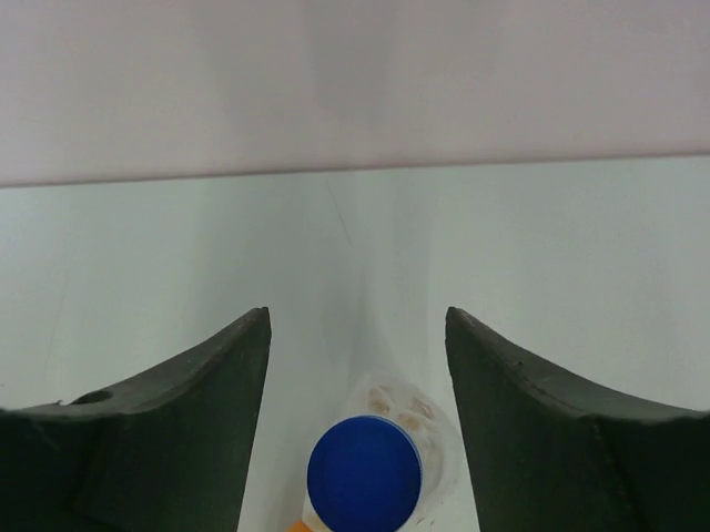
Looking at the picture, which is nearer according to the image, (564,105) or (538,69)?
(538,69)

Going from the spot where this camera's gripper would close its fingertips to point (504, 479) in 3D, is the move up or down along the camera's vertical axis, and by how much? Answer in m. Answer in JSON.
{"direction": "down", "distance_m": 0.027}

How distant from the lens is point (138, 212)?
0.41 metres

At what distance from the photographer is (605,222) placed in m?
0.38

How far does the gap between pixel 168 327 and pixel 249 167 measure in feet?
0.52

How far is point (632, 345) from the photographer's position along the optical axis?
34.3 cm

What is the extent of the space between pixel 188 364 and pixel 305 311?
0.893 ft

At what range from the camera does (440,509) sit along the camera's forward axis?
1.027 feet

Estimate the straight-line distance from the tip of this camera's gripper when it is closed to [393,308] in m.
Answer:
0.22

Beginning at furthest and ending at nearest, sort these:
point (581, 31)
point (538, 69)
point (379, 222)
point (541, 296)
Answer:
1. point (379, 222)
2. point (541, 296)
3. point (538, 69)
4. point (581, 31)

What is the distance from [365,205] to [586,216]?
196mm

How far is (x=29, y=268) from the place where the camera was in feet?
1.30

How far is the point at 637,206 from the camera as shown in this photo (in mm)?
382

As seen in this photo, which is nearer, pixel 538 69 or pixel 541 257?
pixel 538 69

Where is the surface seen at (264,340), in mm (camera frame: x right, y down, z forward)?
(-32, 24, 143)

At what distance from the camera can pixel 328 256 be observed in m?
0.38

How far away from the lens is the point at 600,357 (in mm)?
342

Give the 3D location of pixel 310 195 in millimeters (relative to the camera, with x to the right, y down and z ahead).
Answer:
(-46, -68, 404)

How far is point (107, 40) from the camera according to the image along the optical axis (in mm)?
264

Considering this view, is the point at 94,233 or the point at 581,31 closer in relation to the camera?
the point at 581,31

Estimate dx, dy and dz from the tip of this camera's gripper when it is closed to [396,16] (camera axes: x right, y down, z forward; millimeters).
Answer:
(23, -165, 102)

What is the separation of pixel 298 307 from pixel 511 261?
18.7 centimetres

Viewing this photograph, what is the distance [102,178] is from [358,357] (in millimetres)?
302

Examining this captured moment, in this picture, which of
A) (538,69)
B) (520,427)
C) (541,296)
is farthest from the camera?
(541,296)

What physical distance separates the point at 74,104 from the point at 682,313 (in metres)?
0.50

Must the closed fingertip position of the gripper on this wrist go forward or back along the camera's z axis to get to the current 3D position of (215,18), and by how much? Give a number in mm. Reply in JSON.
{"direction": "forward", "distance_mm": 101}

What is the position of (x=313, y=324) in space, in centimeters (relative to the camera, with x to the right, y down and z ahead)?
(-3.9, 4.6, 36.4)
